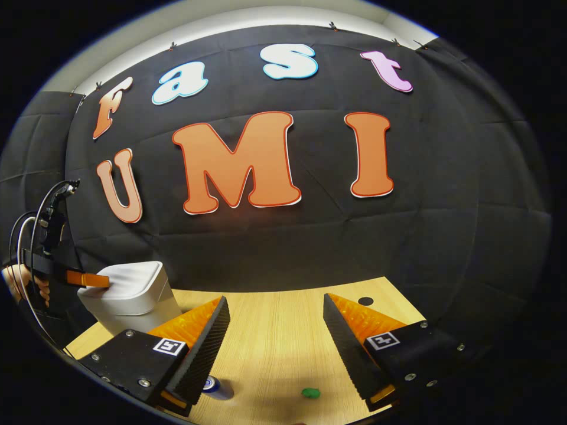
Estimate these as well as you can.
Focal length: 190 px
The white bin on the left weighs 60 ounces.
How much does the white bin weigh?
60 ounces

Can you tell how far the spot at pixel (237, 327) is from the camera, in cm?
Roughly 43.5 cm.

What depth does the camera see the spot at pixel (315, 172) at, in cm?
Looks like 53.1 cm.

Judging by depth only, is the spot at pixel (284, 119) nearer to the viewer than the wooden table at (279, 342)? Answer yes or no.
No

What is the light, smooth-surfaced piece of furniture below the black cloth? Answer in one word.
Table

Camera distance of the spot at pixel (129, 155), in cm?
Somewhere near 50.9 cm.

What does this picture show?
A fisheye view from a gripper over a light wooden table, with a white bin on the left and colourful letters spelling "Fast UMI" on a black cloth behind it.

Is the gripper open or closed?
The gripper is open.

